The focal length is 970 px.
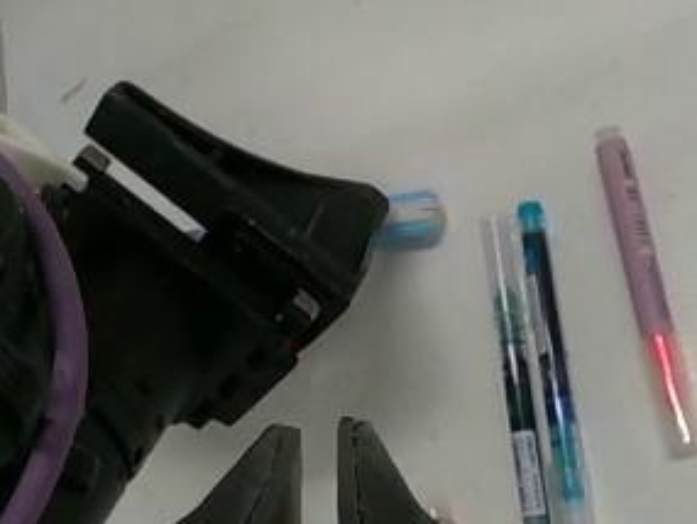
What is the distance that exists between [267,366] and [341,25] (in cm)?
19.7

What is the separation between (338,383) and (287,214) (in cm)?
9.0

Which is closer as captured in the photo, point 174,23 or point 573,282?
point 573,282

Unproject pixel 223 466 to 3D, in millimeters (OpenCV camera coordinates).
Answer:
(-16, 26, 122)

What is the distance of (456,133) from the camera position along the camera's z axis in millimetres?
400

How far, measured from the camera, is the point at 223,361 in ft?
1.027

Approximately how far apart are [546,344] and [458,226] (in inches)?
2.58

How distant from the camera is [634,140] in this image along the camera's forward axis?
14.08 inches

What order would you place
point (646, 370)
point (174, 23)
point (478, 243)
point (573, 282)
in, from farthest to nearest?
1. point (174, 23)
2. point (478, 243)
3. point (573, 282)
4. point (646, 370)

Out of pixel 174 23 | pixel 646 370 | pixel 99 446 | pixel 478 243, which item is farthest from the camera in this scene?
pixel 174 23

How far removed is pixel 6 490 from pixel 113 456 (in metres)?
0.038

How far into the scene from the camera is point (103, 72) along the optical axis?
53.3 centimetres

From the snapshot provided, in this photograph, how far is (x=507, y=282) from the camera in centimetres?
36.4

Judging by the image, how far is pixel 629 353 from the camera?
13.19 inches

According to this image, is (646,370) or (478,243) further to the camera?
(478,243)

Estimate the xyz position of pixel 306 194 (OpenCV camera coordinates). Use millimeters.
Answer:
(-15, -23, 345)

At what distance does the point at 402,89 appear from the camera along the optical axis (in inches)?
16.58

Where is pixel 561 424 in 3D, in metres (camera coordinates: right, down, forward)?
(0.074, 0.057, 0.334)

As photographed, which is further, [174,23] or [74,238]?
[174,23]

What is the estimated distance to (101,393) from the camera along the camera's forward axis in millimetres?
263

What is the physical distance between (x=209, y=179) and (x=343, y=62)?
15.9cm

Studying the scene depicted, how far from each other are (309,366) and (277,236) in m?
0.114

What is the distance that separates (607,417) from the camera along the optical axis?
332 mm
